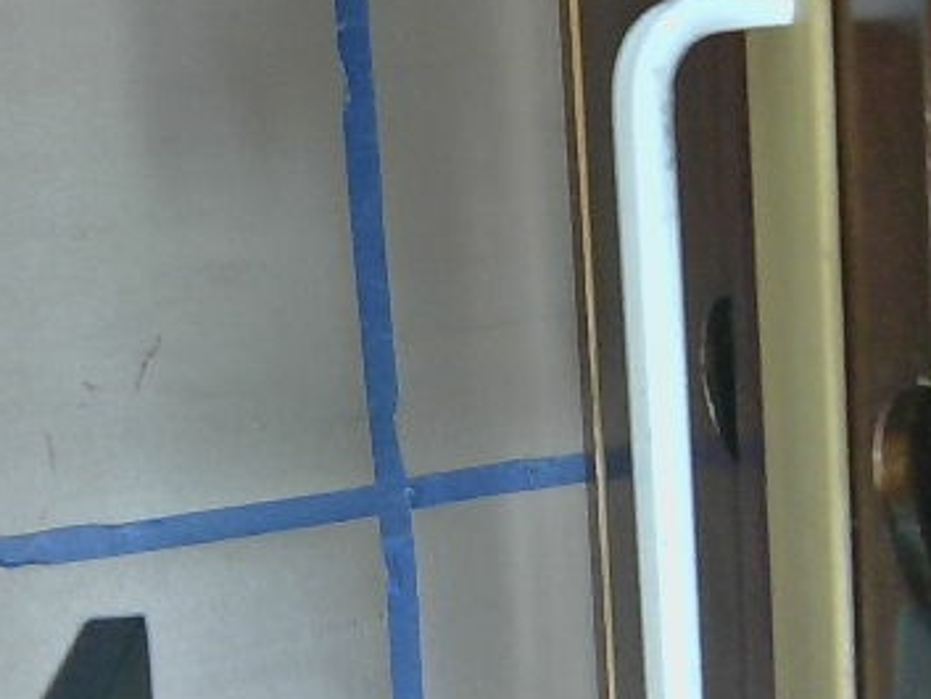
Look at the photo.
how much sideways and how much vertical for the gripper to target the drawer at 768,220 right: 57 mm and up: 44 mm
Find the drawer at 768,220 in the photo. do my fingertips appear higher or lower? lower
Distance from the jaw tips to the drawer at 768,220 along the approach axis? 89 mm
